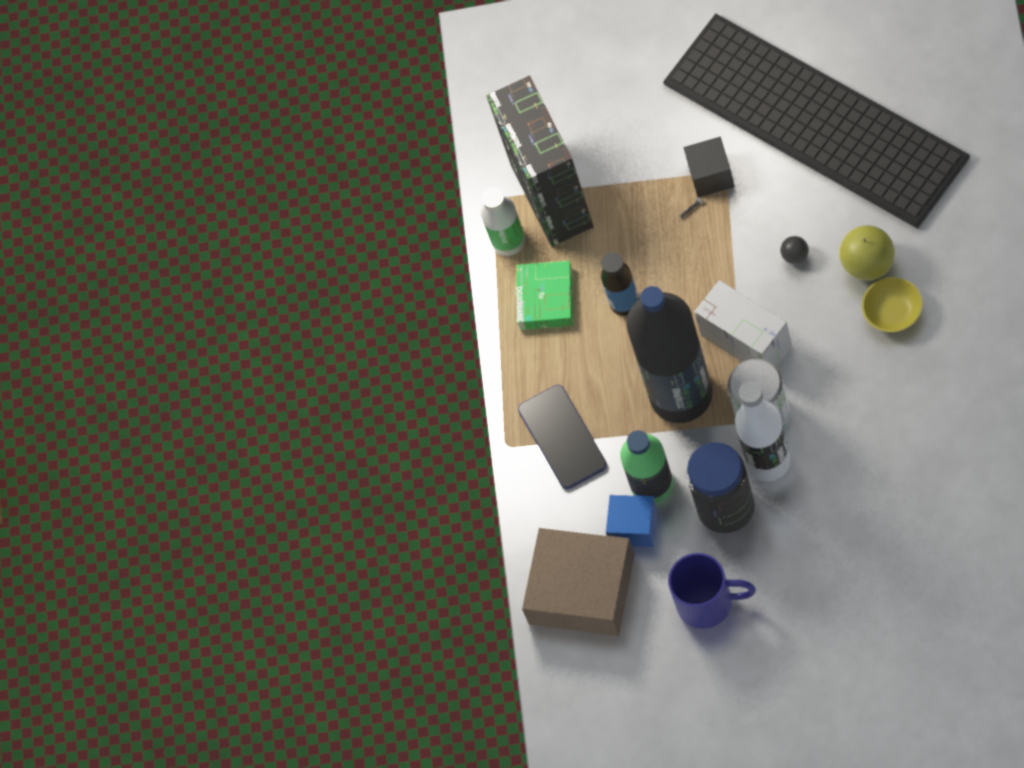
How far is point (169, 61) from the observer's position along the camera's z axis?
6642mm

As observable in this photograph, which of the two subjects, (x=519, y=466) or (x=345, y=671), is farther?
(x=345, y=671)

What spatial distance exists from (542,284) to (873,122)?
1.696 ft

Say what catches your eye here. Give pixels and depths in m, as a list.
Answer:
- mug (704, 590): 5.282 m
- bottle (646, 466): 5.253 m

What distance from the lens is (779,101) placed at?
18.220ft

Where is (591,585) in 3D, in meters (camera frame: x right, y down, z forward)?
(0.106, 0.268, 5.252)

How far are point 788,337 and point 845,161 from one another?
0.287 metres

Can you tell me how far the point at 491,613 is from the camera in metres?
6.136

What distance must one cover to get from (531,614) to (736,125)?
79.0cm

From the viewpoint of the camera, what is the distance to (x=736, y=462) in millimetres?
5201

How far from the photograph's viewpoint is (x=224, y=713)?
6138 millimetres

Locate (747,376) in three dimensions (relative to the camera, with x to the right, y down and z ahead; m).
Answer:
(0.315, -0.010, 5.284)

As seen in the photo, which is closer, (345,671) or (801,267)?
(801,267)

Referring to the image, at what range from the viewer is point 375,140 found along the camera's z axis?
256.53 inches

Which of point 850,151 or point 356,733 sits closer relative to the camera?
point 850,151

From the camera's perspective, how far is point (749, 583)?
5210 mm

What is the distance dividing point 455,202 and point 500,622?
0.741 metres

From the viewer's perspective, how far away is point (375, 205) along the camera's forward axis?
21.213 feet
